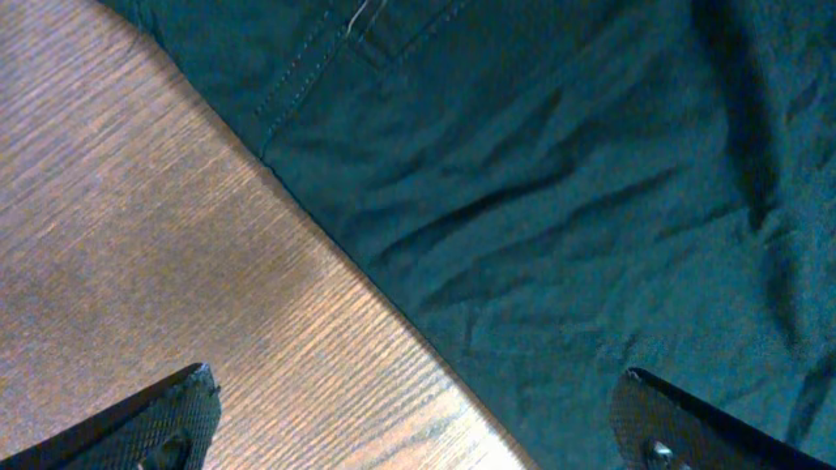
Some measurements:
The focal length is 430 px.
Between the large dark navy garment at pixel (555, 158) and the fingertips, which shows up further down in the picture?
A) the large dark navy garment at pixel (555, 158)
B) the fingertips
B) the fingertips
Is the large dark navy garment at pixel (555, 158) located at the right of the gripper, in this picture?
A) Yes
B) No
A) Yes
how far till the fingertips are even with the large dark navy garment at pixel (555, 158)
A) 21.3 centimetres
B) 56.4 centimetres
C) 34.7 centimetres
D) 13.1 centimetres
D) 13.1 centimetres
